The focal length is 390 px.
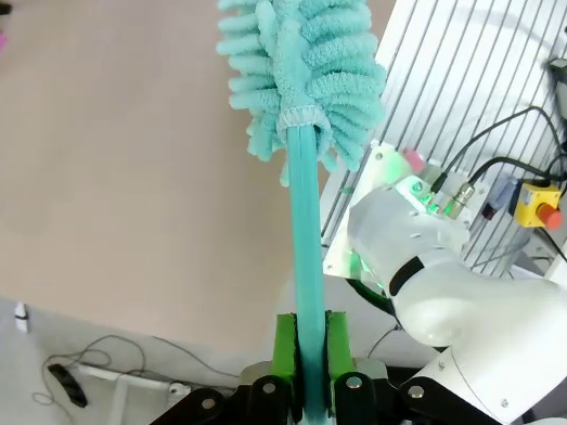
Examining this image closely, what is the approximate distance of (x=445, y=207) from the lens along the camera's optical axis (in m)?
0.572

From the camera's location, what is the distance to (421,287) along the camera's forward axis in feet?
1.398

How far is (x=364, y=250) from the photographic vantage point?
0.582 m

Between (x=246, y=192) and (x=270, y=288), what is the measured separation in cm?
14.2

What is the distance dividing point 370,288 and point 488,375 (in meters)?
0.354

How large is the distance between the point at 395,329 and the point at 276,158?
5.330 ft

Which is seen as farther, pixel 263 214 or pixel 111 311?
pixel 111 311

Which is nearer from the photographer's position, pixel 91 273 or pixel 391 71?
pixel 91 273

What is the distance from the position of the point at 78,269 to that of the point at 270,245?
10.02 inches

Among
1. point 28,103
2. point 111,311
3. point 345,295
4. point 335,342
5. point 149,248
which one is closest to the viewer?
point 335,342

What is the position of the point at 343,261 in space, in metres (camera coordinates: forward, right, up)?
(0.663, 0.102, -0.084)

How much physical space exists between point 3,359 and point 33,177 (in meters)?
2.034

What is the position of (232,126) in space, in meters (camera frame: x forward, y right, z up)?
(0.403, -0.053, 0.090)

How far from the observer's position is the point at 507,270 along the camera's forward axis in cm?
72.4

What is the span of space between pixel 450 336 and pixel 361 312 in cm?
141.2

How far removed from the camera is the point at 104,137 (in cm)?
39.1

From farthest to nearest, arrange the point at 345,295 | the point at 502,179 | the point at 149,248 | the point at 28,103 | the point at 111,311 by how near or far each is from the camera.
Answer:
the point at 345,295 > the point at 502,179 > the point at 111,311 > the point at 149,248 > the point at 28,103

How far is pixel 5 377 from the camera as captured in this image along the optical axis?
1789 mm

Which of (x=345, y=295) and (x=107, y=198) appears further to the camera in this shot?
(x=345, y=295)

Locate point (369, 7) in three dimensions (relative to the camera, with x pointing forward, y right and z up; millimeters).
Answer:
(357, 86, 209)

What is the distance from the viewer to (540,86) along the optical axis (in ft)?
1.819

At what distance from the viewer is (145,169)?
0.415 m

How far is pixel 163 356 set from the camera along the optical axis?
1744mm
